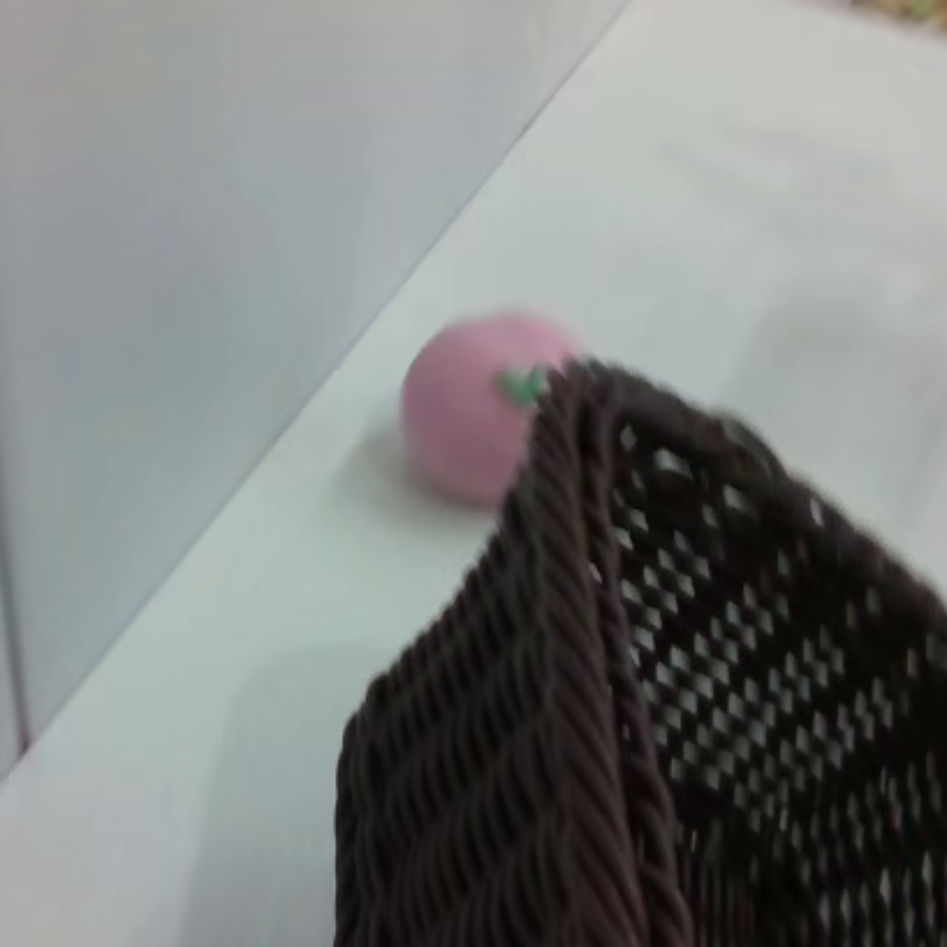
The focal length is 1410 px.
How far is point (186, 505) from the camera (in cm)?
45.7
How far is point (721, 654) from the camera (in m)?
0.36
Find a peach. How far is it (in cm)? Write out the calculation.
Pixel: (478, 406)
Edge pixels: (428, 483), (520, 312)
Apparent span = √((520 - 428)² + (483 - 312)²) = 194 px
Physical span ≈ 6.5 cm
Distance from the camera = focal length × physical span / apparent span = 1410 × 6.5 / 194 = 47.2 cm
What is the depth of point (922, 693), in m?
0.34
